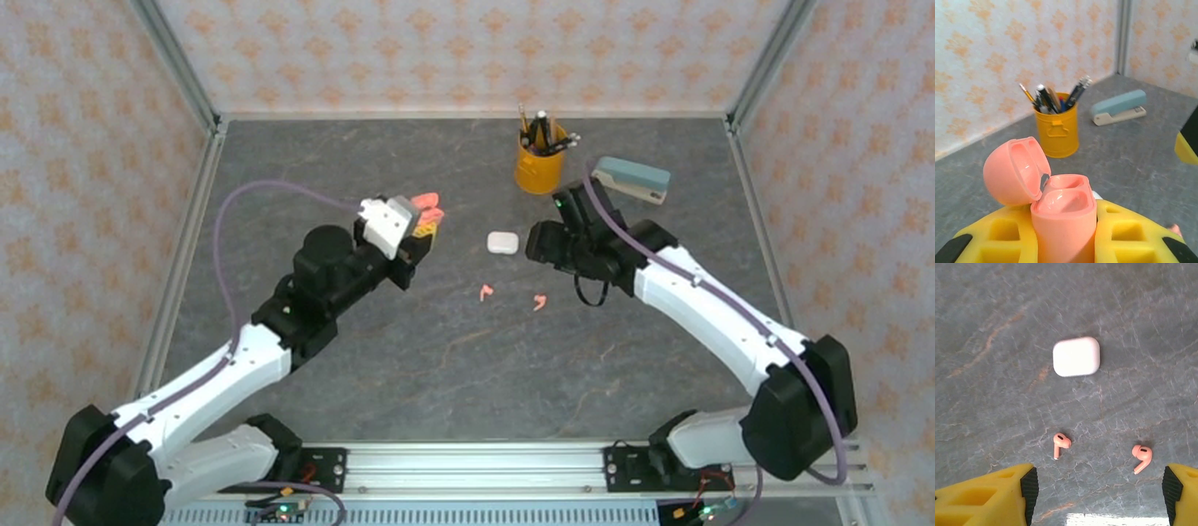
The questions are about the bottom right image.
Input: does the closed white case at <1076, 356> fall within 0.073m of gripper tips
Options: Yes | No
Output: No
